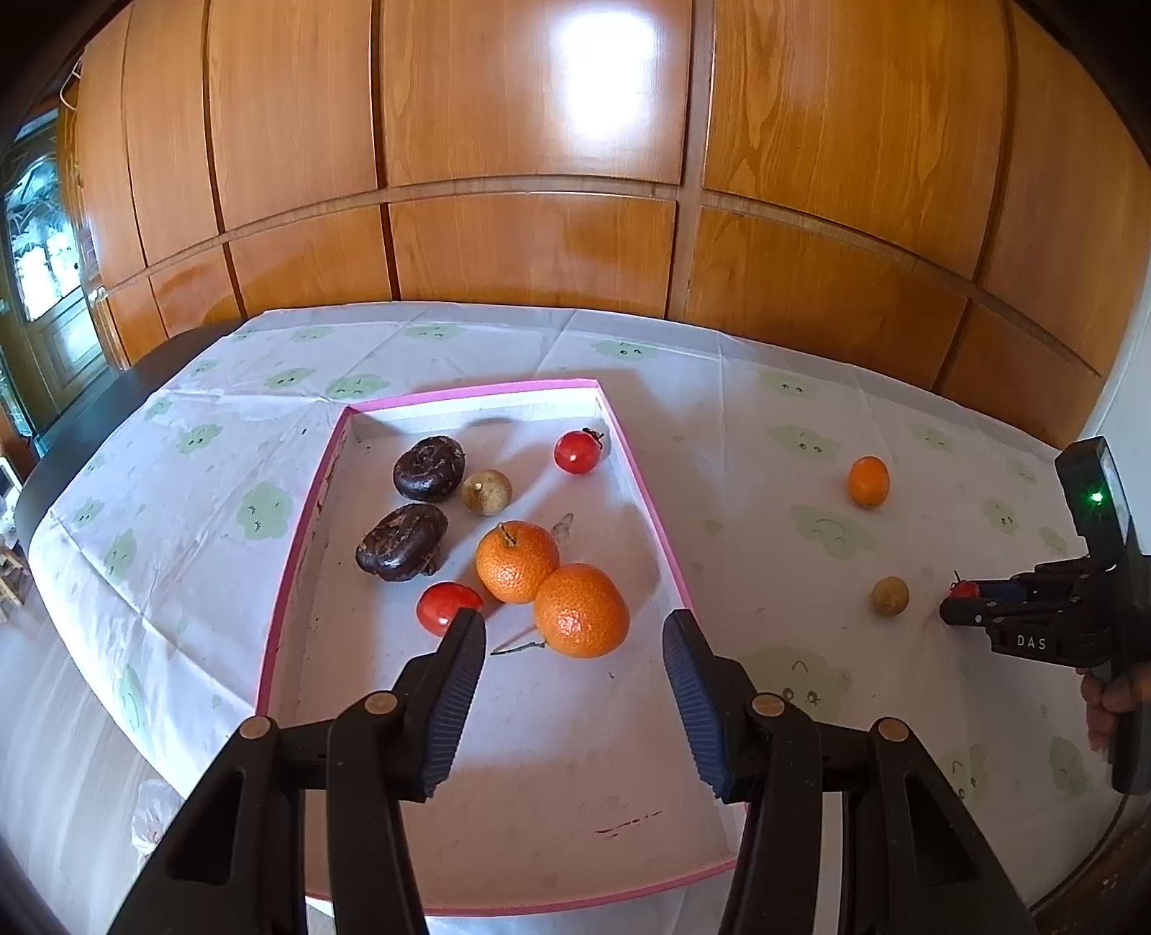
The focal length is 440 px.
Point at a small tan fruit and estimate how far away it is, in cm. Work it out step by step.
Location: (485, 491)
Edges: (461, 493), (511, 493)
Apparent span = 511 - 461 = 50 px
Actual span ≈ 2.8 cm
Distance from the camera = focal length · actual span / apparent span = 440 · 2.8 / 50 = 24.6 cm
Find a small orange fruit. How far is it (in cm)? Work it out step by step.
Location: (581, 615)
Edges: (553, 572), (606, 653)
Apparent span = √((606 - 553)² + (653 - 572)²) = 97 px
Actual span ≈ 4.0 cm
Distance from the camera = focal length · actual span / apparent span = 440 · 4.0 / 97 = 18.1 cm
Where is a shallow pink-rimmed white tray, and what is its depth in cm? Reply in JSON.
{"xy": [573, 797], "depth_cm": 14.8}
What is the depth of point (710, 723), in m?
0.074
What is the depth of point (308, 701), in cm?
16.6
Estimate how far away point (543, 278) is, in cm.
49.5
